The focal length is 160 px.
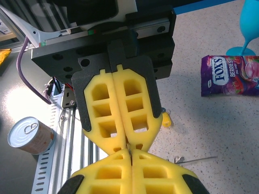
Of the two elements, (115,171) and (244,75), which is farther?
(244,75)

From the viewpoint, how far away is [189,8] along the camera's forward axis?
2.124 ft

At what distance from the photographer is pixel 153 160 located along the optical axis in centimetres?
7.5

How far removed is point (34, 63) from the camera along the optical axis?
613 millimetres

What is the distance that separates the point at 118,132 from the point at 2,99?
60.6 centimetres

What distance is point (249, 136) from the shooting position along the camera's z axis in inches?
12.90

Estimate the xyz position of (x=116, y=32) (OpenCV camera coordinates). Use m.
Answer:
(-0.009, -0.044, 0.105)

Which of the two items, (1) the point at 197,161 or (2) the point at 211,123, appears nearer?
(1) the point at 197,161

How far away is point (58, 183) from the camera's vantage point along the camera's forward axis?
34.2 centimetres

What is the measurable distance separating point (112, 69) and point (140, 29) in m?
0.04

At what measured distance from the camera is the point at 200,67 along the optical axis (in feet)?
1.49

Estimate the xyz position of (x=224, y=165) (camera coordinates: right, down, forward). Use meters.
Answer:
(0.185, 0.131, 0.306)

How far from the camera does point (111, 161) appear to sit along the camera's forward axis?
0.07 metres

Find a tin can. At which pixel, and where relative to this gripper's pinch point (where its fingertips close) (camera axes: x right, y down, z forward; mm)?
(28,135), offset (-228, 48, 258)

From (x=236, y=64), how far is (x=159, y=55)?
36.6 centimetres

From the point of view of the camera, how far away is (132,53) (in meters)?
0.10

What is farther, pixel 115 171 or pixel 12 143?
pixel 12 143

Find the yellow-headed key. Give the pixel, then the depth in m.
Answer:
[166,120], 0.369 m

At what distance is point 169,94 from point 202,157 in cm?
17.2
